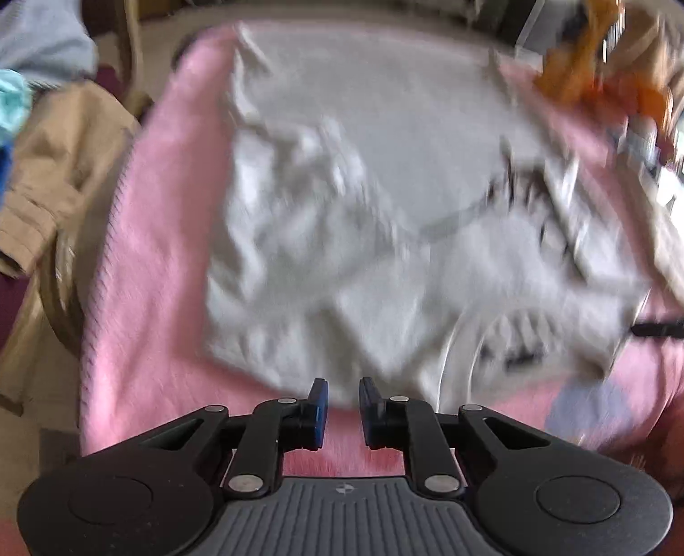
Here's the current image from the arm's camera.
Q: Is the spot at (65, 225) at less than 30 cm from the camera? (yes/no)
A: yes
Q: What's the range from the camera to the spot at (289, 105)?
A: 29.4 cm
Q: How far is the spot at (424, 222) located from the spot at (189, 222)?
A: 17.0 cm
Q: For this image, is the spot at (371, 116) less than 40 cm away from the camera? (yes/no)
A: yes
Q: Checking: how far is the spot at (65, 225) from the spot at (579, 414)?
A: 41.3 cm
Q: What's the depth of the spot at (579, 414) in this frame?
A: 18.1 cm
